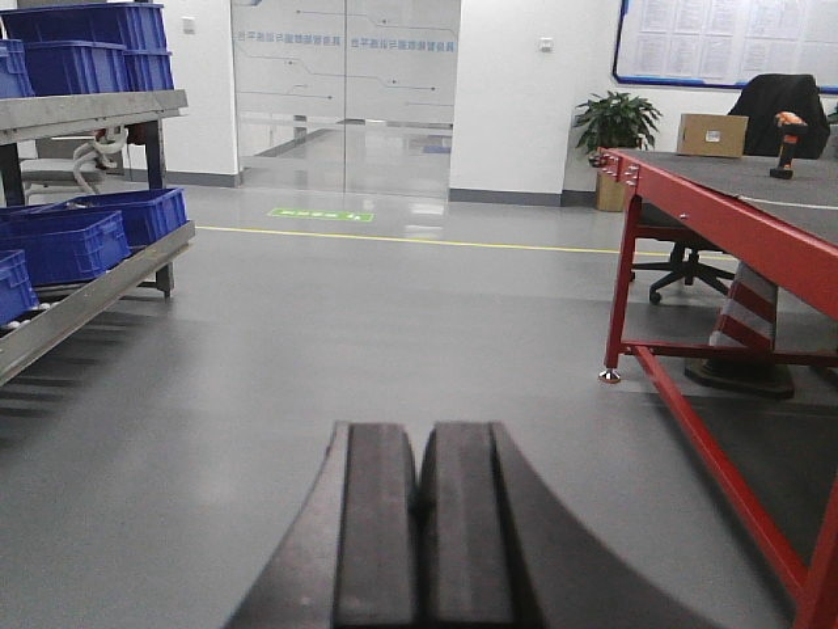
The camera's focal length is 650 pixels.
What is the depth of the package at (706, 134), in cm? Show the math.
Physical size ≈ 24.2 cm
Opposite edges: (679, 133), (744, 136)
Size in the image = √((744 - 679)² + (136 - 133)²) = 65 px
Depth = focal length · physical size / size in the image = 650 · 24.2 / 65 = 242.0 cm
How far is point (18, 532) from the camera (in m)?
1.451
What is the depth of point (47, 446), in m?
1.773
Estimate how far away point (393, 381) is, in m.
2.224
